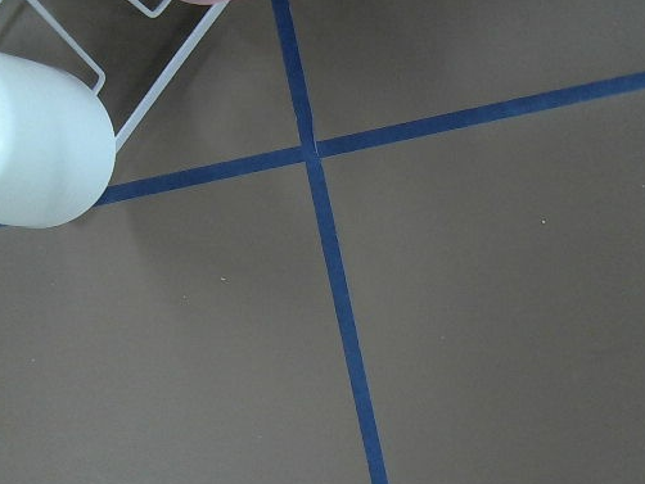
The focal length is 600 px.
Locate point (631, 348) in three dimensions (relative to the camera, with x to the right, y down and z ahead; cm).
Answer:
(18.4, 6.4, 36.4)

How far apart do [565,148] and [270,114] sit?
174 millimetres

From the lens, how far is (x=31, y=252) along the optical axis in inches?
13.87

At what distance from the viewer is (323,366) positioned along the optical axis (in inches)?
14.18

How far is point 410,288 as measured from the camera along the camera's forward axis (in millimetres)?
359

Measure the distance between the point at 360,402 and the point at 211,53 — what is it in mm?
227

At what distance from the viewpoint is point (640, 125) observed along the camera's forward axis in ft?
1.173

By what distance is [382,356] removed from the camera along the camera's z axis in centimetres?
36.1

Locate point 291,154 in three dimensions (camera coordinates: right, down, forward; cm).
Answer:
(-1.9, -5.2, 35.4)

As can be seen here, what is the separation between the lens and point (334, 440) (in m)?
0.363

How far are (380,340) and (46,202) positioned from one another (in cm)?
20.7

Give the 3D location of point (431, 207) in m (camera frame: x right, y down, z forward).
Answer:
(0.064, -0.020, 0.357)

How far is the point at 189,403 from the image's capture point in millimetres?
359

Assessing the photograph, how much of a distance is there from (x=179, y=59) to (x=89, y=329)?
0.557 ft

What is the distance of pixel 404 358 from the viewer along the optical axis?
0.361 meters

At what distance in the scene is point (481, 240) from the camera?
14.12 inches

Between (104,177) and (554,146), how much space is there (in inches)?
9.92

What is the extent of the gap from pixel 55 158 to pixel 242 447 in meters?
0.216
